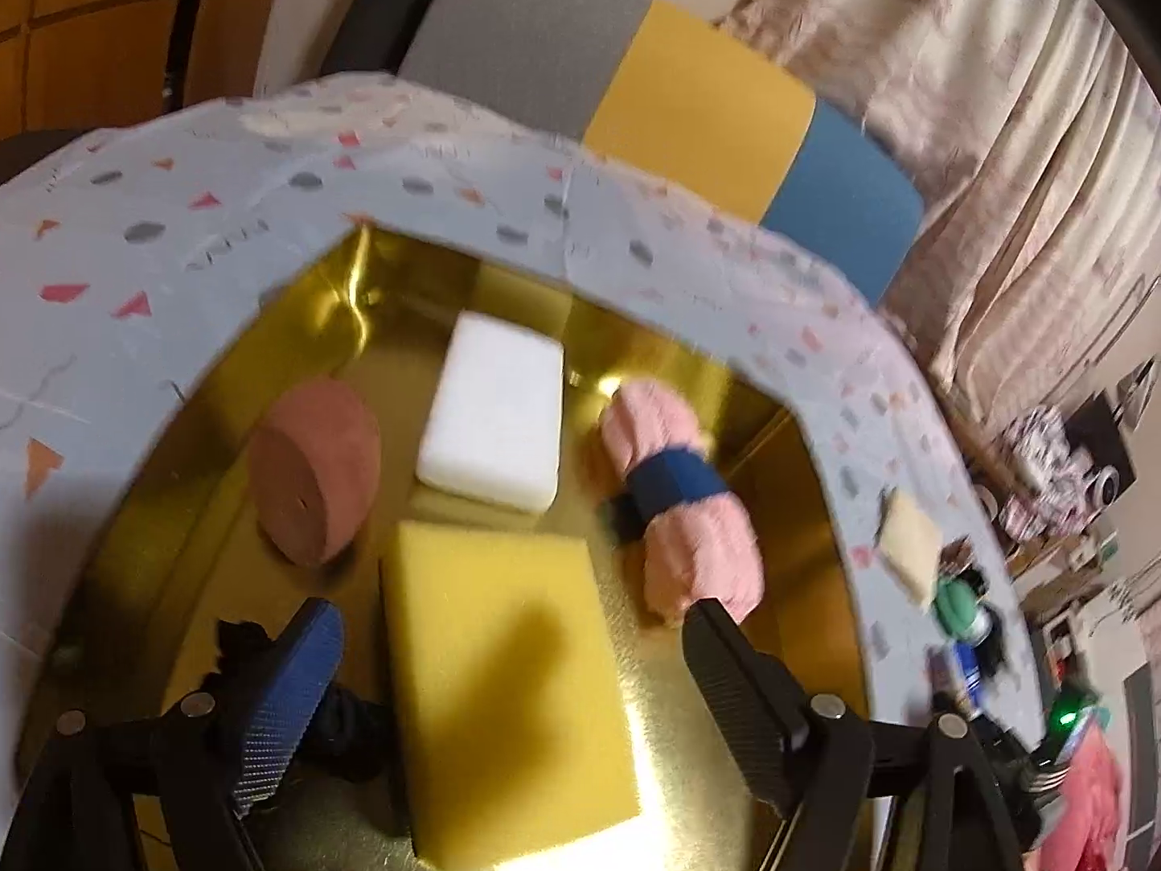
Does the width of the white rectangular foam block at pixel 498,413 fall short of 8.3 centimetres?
Yes.
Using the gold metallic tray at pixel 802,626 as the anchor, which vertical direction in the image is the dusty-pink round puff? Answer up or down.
Up.
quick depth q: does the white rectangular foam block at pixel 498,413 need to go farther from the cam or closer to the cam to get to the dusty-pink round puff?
Closer.
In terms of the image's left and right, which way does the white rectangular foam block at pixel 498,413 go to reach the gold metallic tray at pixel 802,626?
Right.
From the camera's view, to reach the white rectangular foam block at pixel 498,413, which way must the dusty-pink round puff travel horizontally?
Right.
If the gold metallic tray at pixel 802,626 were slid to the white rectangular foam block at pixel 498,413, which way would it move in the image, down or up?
Up.
